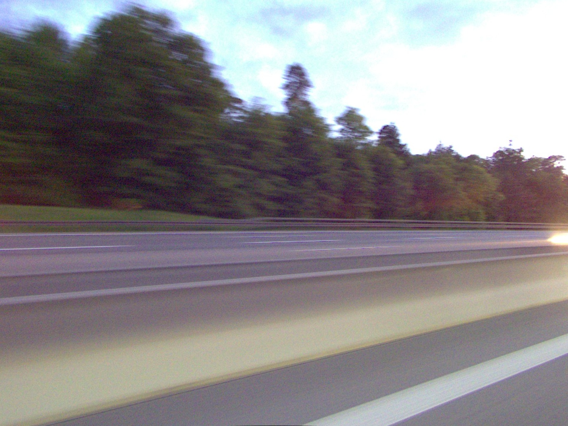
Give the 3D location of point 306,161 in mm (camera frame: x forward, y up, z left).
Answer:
(45765, 6480, -2962)

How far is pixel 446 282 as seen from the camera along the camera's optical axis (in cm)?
499

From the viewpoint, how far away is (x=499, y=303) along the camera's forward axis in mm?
5520

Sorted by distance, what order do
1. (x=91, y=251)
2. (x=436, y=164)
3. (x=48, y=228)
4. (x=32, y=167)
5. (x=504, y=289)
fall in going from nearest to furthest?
(x=504, y=289) < (x=91, y=251) < (x=48, y=228) < (x=32, y=167) < (x=436, y=164)

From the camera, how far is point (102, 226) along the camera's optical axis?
23728mm

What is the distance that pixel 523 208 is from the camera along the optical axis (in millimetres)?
81069

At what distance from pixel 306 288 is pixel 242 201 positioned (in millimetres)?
34529

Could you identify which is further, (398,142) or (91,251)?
(398,142)

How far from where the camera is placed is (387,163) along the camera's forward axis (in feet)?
178

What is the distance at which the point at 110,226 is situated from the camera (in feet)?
78.4

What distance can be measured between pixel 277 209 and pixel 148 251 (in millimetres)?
29608

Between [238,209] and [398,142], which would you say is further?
[398,142]

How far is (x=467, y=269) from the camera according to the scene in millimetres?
5331

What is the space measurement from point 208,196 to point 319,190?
1624 cm

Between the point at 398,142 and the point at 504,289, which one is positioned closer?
the point at 504,289

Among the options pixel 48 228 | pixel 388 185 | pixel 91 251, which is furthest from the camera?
pixel 388 185

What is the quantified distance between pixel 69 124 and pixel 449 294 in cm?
3619

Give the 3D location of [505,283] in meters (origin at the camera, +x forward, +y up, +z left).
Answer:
(5.81, -1.11, -3.63)

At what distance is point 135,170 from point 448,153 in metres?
68.2

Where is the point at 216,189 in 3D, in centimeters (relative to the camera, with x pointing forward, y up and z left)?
(3711, 241, 726)

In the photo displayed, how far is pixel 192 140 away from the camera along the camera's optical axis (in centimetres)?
3380

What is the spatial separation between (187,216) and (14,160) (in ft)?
45.4

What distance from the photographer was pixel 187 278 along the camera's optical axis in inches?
165
